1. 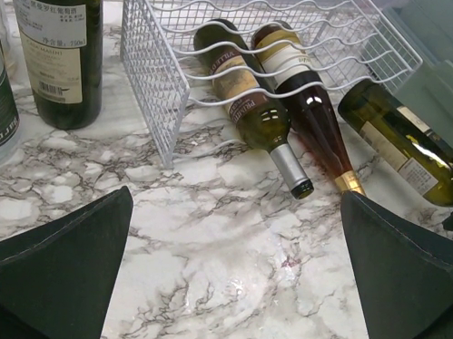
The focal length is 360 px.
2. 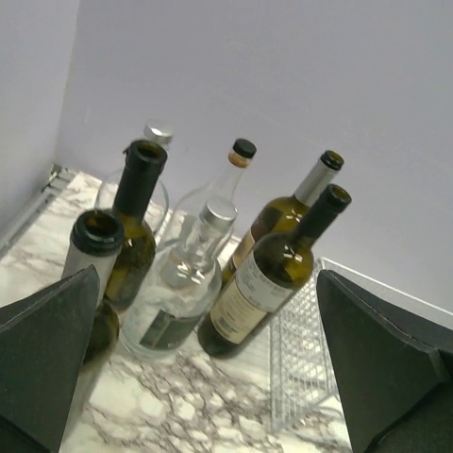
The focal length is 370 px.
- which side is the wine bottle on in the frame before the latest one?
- right
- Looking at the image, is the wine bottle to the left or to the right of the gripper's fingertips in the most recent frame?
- left
